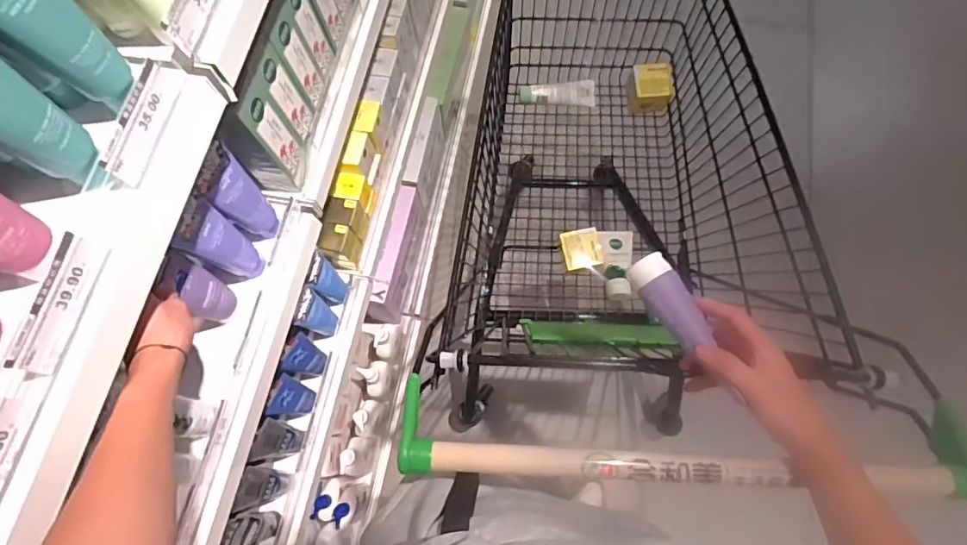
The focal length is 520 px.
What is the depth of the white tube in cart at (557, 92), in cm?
114.9
